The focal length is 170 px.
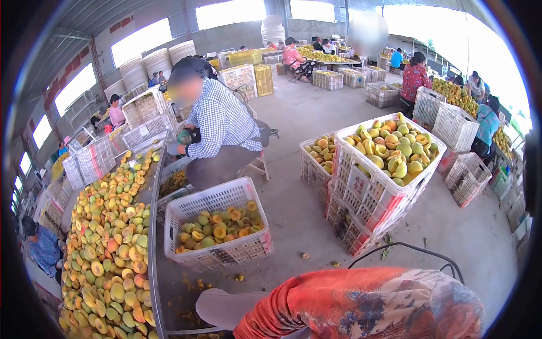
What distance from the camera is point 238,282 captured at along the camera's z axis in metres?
0.79

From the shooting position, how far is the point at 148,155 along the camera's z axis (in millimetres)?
1019

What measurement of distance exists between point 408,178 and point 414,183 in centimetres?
4.7

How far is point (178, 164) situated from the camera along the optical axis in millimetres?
1230

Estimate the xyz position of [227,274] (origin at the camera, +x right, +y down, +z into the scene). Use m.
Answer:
(-0.229, 0.504, 0.749)

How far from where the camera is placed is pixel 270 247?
2.880 feet

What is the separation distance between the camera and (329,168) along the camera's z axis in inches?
36.33

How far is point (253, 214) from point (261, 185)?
1.067 ft

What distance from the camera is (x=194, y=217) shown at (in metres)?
0.98

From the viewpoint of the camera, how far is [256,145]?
1055mm

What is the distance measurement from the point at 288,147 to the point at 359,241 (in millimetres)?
1112

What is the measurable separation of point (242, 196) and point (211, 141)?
363 mm

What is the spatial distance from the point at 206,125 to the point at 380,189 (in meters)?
0.81

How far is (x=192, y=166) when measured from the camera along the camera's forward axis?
0.89 metres

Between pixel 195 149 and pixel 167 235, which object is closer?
pixel 167 235

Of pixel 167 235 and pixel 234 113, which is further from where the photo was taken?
pixel 234 113

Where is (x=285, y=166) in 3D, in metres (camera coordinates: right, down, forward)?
(0.107, -0.063, 1.438)

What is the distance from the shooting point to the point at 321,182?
95.1 cm

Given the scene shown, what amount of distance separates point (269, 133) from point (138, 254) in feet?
3.35

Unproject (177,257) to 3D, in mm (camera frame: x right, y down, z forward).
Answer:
(-454, 393, 660)
